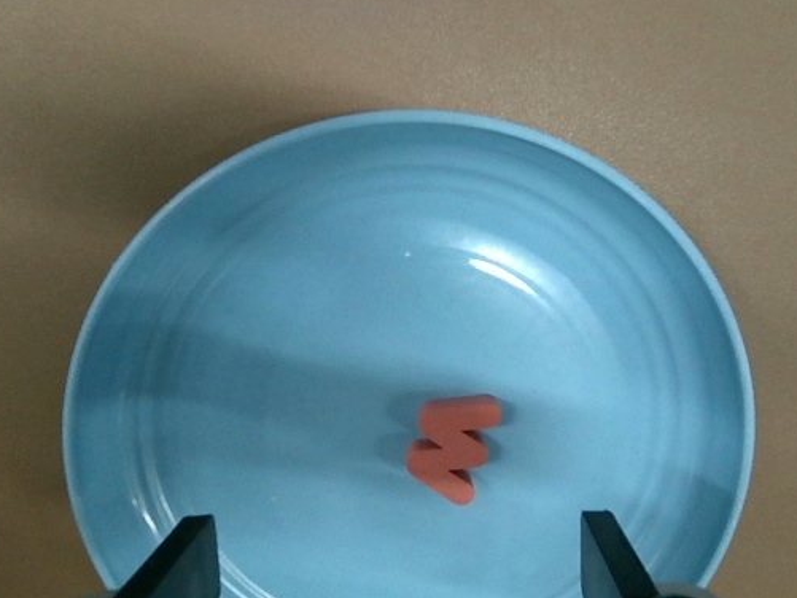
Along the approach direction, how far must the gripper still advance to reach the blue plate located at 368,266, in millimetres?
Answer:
Depth-wise, along the approach, the blue plate located at 368,266 lies in front of the fingers by 26 mm.
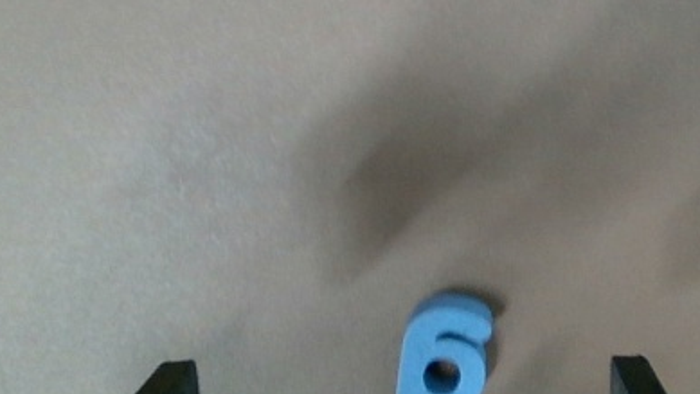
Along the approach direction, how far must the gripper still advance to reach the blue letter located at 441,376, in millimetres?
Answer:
Depth-wise, along the approach, the blue letter located at 441,376 lies in front of the fingers by 29 mm.
